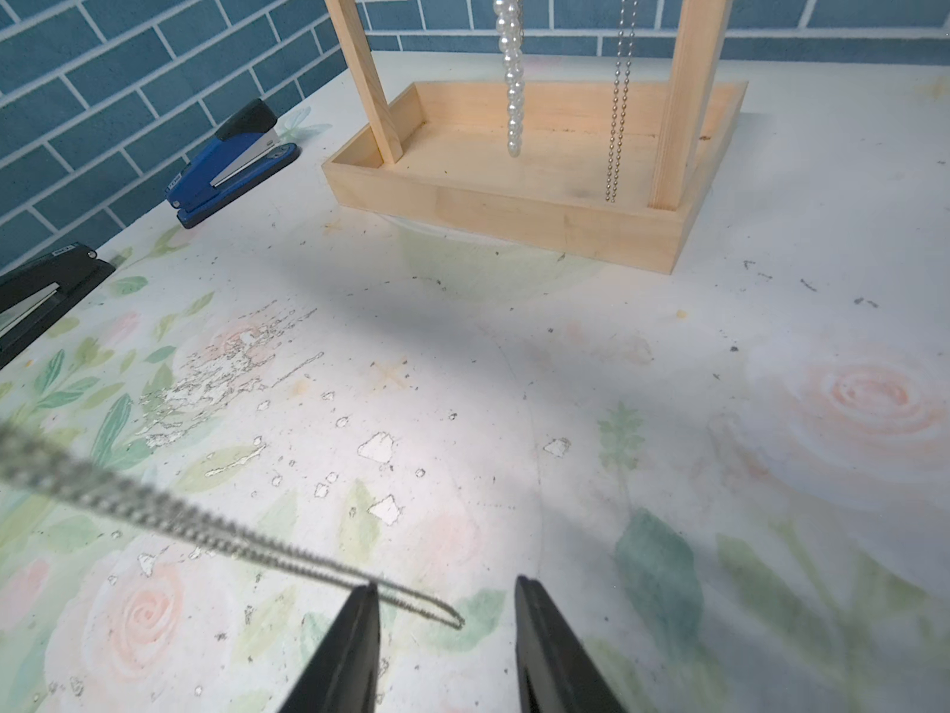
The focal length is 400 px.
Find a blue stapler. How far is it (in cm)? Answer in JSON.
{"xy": [246, 154], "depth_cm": 45.8}
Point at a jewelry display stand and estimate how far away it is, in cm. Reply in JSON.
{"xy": [487, 201], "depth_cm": 29.6}
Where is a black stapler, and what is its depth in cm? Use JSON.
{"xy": [72, 268], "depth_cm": 41.4}
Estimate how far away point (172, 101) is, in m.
0.556
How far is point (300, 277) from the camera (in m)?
0.349
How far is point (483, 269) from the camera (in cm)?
29.8
